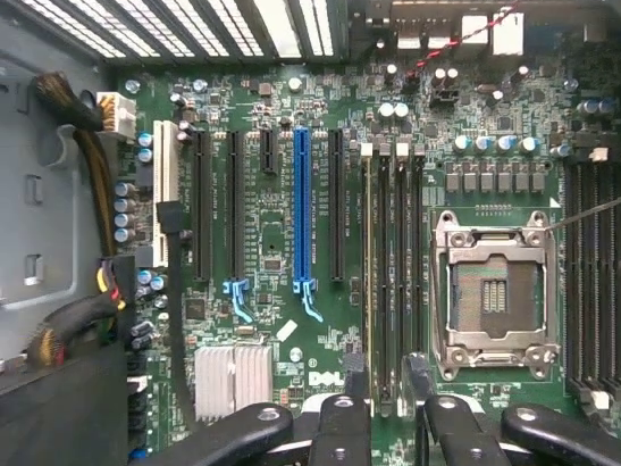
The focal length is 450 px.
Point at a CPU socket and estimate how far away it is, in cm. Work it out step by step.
Location: (493, 291)
Opposite edges: (494, 227), (494, 366)
Apparent size = 366 − 227 = 139 px
Physical size ≈ 8.4 cm
Depth = focal length × physical size ÷ apparent size = 450 × 8.4 ÷ 139 = 27.2 cm
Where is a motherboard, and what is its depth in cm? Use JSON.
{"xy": [307, 209], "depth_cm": 26.7}
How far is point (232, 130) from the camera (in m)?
0.28
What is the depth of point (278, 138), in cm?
27.6
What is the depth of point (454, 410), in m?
0.11
